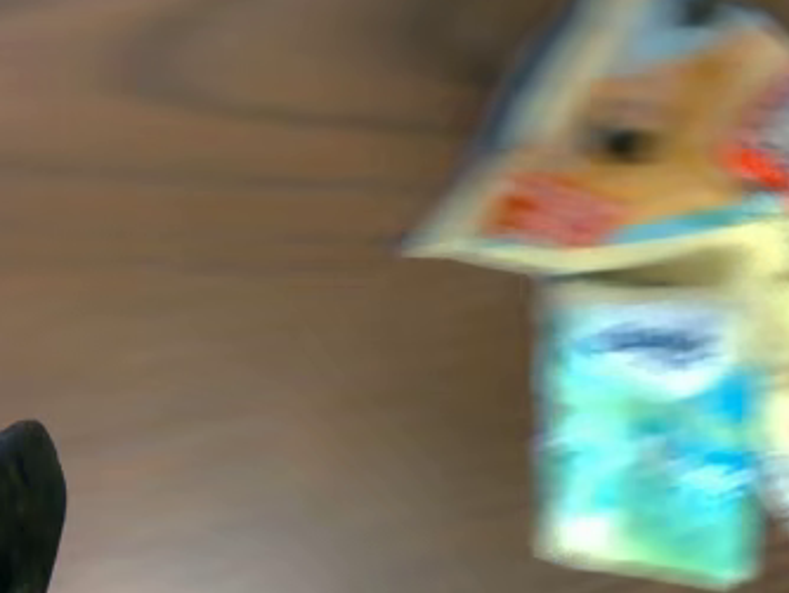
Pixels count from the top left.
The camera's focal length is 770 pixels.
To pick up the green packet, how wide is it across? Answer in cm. 6.5 centimeters.
